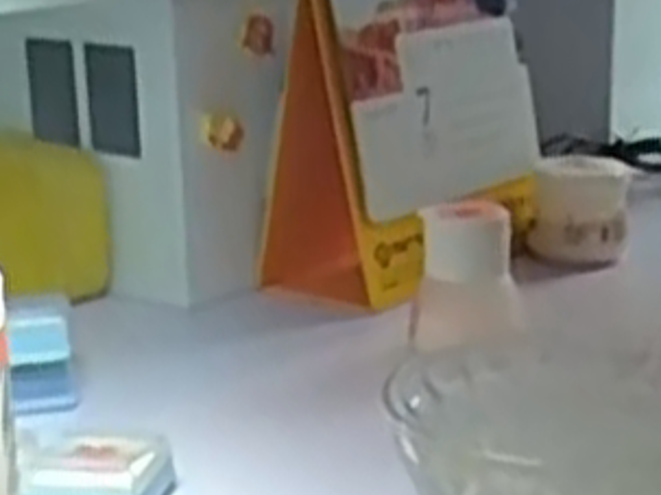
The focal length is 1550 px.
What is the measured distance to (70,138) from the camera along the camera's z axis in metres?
0.789

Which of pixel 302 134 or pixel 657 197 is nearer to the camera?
pixel 302 134

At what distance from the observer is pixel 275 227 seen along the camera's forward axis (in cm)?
77.4

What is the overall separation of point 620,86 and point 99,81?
482mm

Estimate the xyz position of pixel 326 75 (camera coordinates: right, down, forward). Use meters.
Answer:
(-0.002, -0.082, 0.744)

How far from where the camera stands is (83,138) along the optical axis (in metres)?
0.781

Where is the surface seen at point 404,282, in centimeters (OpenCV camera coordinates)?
(3.6, 1.7, 74.9)

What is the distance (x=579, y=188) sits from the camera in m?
0.838

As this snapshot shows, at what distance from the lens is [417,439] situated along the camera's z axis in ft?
1.501

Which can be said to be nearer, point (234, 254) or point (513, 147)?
point (234, 254)

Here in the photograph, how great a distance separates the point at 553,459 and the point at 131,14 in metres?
0.330

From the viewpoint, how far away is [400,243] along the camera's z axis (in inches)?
29.23

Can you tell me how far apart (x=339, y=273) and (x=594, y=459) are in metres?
0.272

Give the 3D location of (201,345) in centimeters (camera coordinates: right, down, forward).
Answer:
(-6.2, 4.8, 74.9)

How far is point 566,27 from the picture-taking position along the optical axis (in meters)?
1.109

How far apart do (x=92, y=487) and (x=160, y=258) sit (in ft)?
0.864

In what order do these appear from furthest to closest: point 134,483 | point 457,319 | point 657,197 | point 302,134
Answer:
point 657,197, point 302,134, point 457,319, point 134,483

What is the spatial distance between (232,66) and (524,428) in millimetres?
290

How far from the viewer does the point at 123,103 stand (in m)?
0.755

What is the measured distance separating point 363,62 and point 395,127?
40 millimetres

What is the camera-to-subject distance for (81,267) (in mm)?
773

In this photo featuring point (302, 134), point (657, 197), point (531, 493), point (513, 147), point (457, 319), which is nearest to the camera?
point (531, 493)

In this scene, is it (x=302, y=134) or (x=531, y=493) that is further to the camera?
(x=302, y=134)
